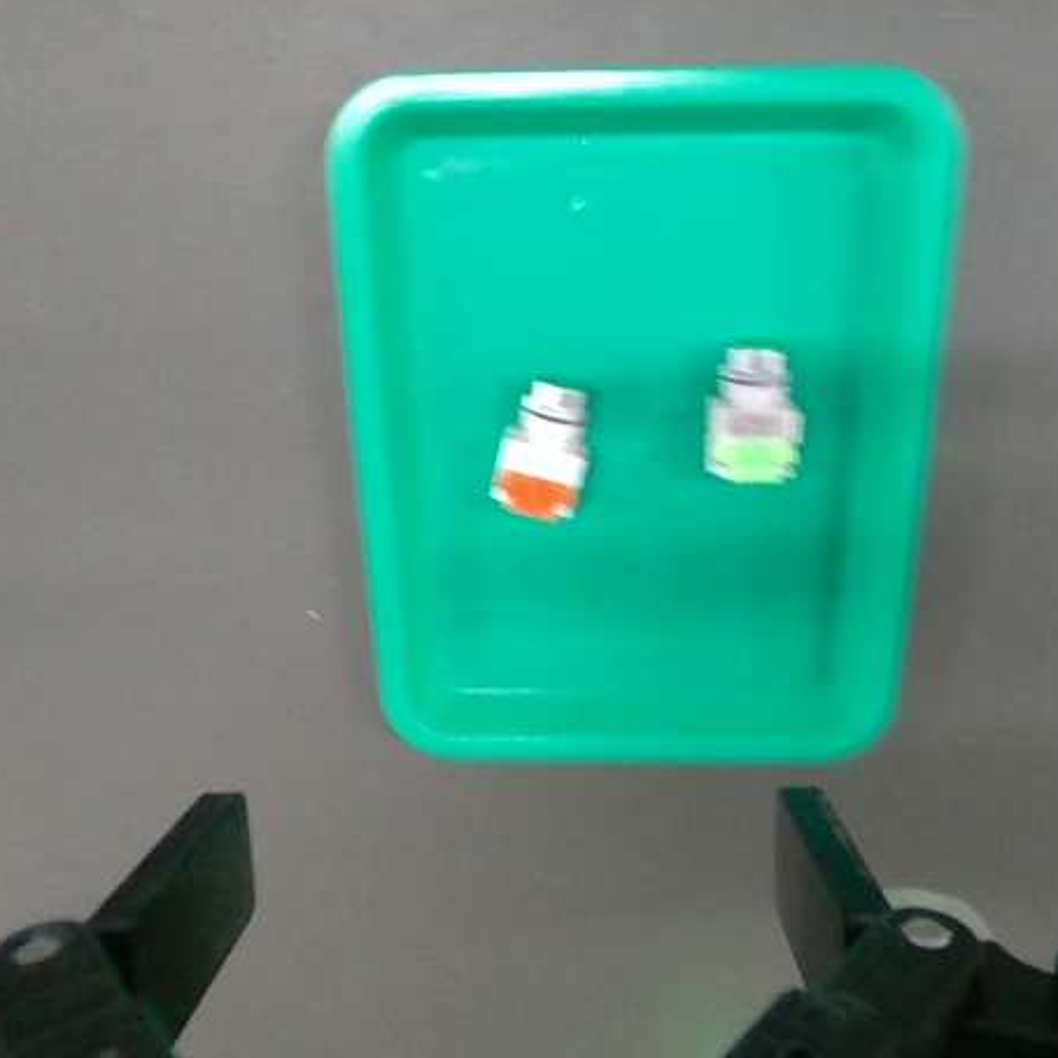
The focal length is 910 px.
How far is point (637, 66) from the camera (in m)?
0.385
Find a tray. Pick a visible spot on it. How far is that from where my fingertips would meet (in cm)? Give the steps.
Where the fingertips would meet: pixel (516, 850), depth: about 16.4 cm
Tray: pixel (637, 199), depth: about 40.4 cm
Forward = object depth - fingertip depth = 40.4 - 16.4 = 24.0 cm
Right of the fingertips: about 3.9 cm
Down from the fingertips: about -20.1 cm
Distance = sqrt(forward^2 + right^2 + down^2) = sqrt(24.0^2 + 3.9^2 + (-20.1)^2) = 31.5 cm
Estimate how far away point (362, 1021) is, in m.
0.588
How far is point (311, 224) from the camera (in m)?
0.412
